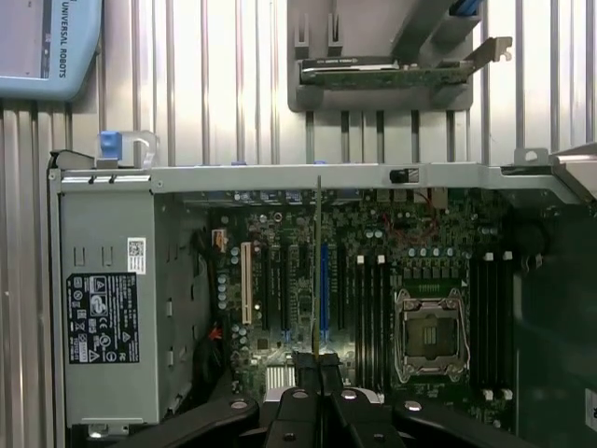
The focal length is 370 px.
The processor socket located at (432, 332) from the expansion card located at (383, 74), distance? about 27.0 cm
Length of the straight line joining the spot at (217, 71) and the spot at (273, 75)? about 6.4 cm
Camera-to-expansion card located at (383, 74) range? about 34.0 cm
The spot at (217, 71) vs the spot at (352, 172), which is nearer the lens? the spot at (352, 172)
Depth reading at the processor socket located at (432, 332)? about 39.6 cm
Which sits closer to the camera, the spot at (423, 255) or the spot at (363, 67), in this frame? the spot at (363, 67)
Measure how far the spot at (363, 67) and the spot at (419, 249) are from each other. about 19.5 cm
